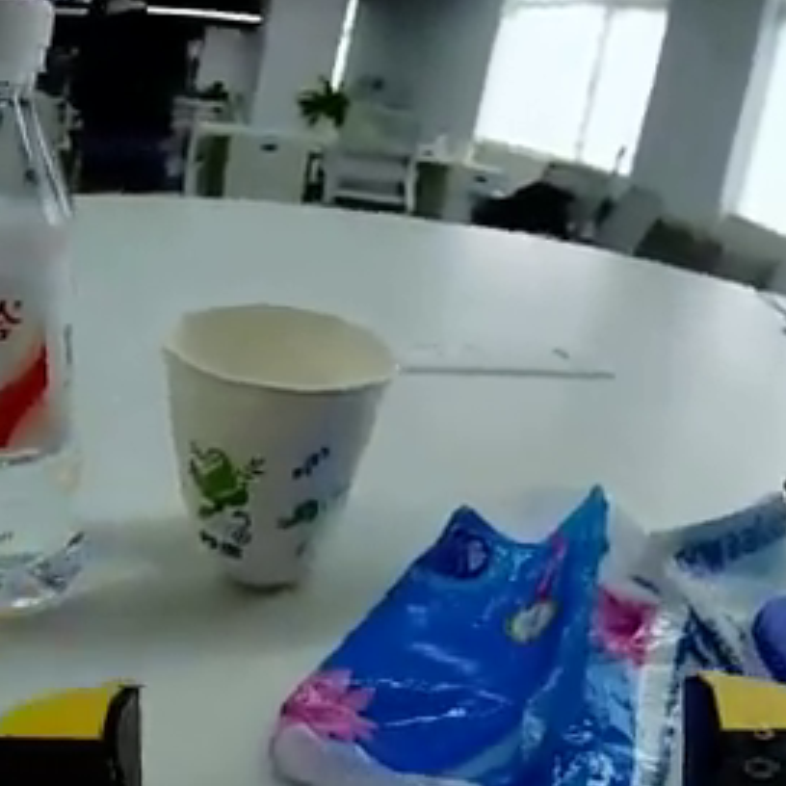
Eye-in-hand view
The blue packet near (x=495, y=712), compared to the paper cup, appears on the right side in the image.
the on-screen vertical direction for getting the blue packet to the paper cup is up
